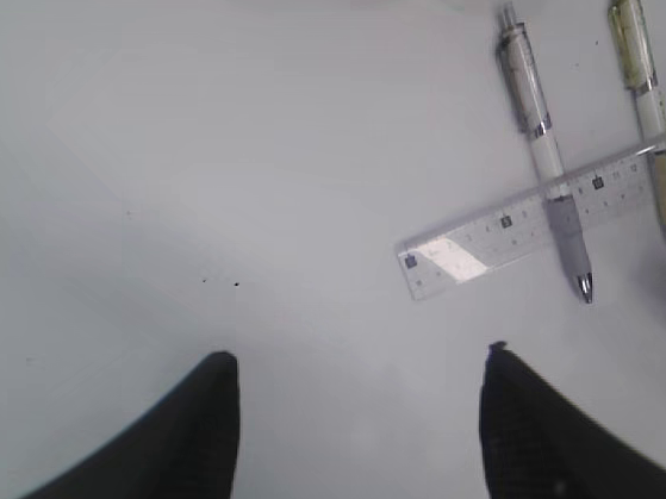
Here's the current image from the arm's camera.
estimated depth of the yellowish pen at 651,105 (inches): 11.4
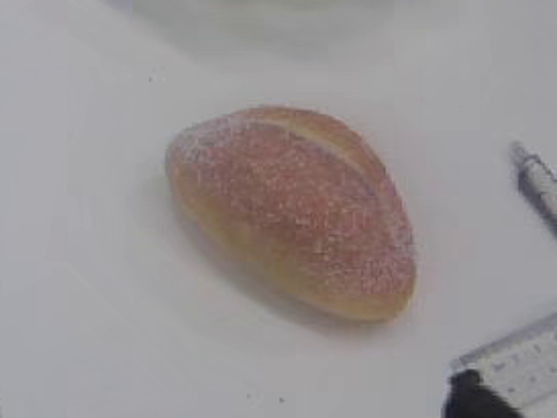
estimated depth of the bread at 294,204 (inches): 14.7
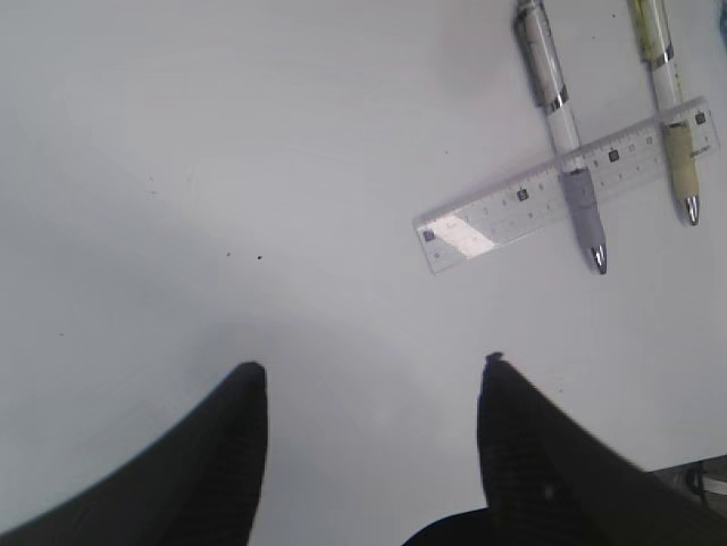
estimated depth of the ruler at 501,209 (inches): 10.0
